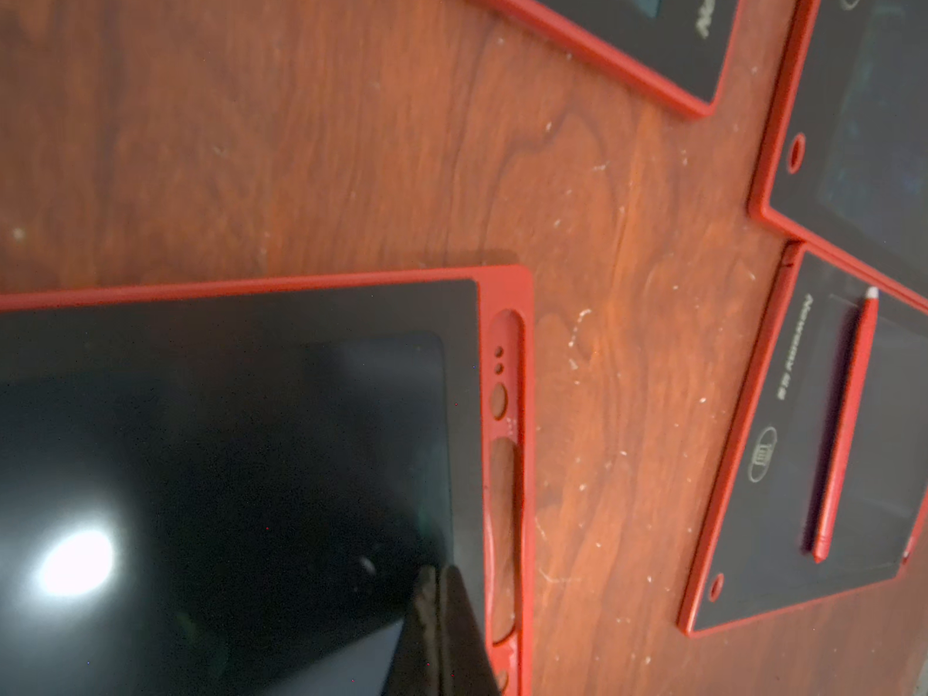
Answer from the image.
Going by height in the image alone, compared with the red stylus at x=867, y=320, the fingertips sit lower.
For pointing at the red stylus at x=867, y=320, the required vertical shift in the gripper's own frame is up.
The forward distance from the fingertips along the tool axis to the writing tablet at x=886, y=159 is 10 cm.
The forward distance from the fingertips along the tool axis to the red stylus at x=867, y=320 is 8 cm.
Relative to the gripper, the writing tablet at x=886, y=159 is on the right.
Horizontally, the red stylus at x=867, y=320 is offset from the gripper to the right.
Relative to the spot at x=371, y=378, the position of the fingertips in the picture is lower.
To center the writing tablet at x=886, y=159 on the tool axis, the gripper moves 16 cm right and 8 cm up.
